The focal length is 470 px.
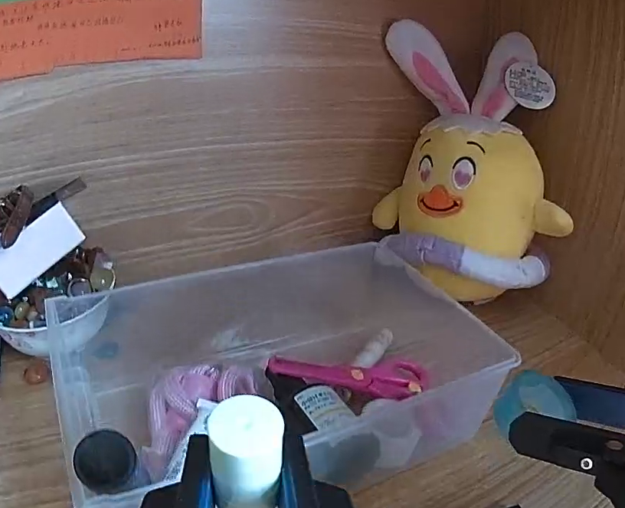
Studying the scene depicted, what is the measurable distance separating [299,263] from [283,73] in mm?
177

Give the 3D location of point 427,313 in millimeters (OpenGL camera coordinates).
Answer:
(84, -42, -336)

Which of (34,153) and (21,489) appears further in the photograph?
(34,153)

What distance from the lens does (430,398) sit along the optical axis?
229 mm

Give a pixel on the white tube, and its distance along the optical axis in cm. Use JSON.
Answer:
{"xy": [247, 449], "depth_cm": 8.9}

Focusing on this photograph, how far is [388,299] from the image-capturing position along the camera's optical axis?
375 millimetres

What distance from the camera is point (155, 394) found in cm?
27.3

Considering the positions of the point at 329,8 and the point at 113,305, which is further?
the point at 329,8

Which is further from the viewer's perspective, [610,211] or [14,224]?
[610,211]

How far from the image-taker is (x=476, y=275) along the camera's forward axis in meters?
0.38

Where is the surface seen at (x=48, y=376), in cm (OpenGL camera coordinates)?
(-19.7, -8.8, -30.4)

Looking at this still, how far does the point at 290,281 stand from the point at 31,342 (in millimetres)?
195

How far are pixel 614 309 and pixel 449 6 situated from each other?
1.130 feet

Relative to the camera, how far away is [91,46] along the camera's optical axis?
0.31m

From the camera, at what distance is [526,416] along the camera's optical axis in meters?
0.17

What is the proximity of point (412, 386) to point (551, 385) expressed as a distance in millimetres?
131

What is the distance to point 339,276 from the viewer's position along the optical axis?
37.4cm

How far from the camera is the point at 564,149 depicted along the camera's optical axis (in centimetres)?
41.7
